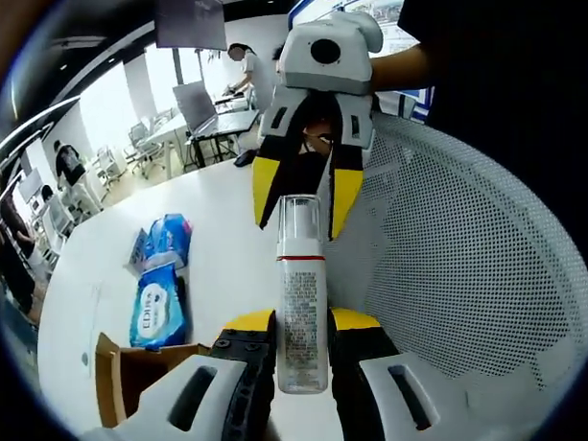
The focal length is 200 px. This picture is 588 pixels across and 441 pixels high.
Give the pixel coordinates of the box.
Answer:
[132,372]

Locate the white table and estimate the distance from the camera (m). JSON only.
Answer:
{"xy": [219, 251], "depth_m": 0.399}

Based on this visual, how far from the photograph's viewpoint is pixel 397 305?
0.652 feet

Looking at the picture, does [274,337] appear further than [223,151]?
No

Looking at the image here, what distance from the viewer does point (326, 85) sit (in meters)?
0.142

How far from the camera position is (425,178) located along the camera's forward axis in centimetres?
17.1

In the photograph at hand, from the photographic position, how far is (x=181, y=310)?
0.280 metres

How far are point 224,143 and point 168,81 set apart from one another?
119.31 inches

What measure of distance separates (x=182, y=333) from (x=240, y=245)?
0.210 m

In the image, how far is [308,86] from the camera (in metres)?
0.146

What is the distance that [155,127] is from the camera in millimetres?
2933

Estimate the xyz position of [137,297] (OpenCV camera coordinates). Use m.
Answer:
(-0.304, 0.147, 0.283)

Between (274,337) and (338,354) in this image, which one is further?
(274,337)

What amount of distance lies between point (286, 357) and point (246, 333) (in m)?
0.026

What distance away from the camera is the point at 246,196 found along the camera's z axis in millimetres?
532

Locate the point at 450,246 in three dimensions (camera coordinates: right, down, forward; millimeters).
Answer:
(145, 25, 146)

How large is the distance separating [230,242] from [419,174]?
36.8 cm

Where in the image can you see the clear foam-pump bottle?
(300,308)

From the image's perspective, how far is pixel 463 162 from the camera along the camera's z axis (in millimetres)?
130

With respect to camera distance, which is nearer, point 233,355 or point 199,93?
point 233,355
